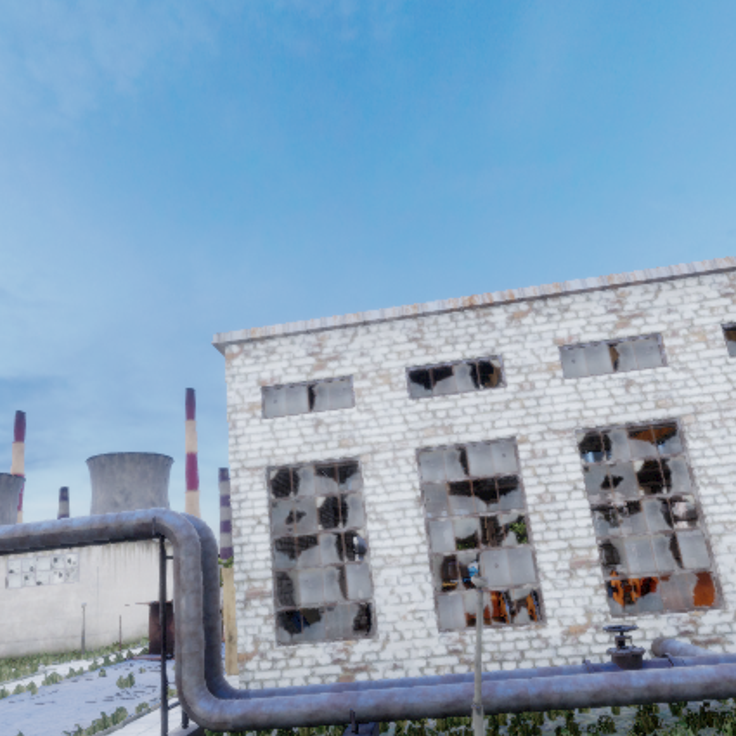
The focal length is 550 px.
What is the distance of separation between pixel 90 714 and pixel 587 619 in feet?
50.9

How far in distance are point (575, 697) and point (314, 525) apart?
707 inches

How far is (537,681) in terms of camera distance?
9.85 metres

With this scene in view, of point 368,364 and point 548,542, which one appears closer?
point 548,542

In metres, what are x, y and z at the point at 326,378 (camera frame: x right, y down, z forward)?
(-1.30, 0.43, 17.11)

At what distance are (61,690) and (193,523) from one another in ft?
52.6

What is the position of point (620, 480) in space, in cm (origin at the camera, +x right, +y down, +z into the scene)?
(1444, 662, 3157)

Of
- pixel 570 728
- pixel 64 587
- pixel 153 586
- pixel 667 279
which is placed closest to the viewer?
pixel 570 728

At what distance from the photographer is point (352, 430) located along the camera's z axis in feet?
53.9

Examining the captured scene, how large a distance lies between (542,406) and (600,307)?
3.49 meters

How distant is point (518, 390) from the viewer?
53.5ft

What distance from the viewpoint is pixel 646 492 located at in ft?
102

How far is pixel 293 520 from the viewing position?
22.2 metres

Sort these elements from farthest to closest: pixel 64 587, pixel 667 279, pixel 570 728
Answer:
pixel 64 587 > pixel 667 279 > pixel 570 728

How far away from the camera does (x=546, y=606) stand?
14143mm

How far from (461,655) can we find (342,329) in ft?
33.0

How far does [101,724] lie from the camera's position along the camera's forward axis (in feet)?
45.6

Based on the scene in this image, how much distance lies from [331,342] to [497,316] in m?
5.11

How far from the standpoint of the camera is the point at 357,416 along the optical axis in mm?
16550

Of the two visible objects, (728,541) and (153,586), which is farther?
(153,586)

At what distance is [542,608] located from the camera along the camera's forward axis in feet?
46.8

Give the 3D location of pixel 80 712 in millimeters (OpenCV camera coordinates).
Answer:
(-9469, 11356, 16602)
